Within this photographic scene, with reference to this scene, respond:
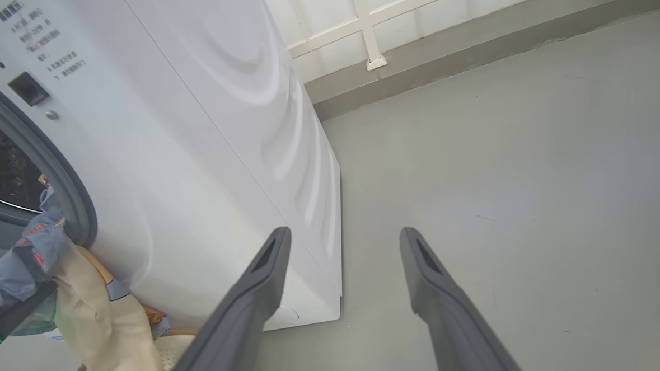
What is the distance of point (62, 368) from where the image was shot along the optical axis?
1.903ft

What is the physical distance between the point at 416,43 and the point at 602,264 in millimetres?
795

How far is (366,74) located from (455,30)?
31.7 cm

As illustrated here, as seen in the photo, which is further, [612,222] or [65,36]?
[612,222]

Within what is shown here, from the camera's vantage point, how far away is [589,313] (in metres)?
0.310

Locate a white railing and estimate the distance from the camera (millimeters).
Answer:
[370,29], 811 millimeters

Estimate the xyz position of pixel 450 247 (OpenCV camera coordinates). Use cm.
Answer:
(19.5, 10.0, 43.9)

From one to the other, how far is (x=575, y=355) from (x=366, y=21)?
0.856m

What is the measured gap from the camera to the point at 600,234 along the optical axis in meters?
0.364

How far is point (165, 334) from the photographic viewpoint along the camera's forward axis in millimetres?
379

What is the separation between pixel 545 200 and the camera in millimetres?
431

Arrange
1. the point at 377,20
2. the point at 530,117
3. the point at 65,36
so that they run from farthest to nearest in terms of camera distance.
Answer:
the point at 377,20, the point at 530,117, the point at 65,36

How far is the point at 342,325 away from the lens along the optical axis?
1.383ft

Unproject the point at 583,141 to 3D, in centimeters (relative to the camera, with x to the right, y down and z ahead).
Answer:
(45.7, -7.9, 47.6)

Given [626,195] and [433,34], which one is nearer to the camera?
[626,195]

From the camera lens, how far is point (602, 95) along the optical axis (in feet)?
1.744

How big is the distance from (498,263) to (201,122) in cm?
42.2

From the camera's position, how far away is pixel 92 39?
15.7 centimetres
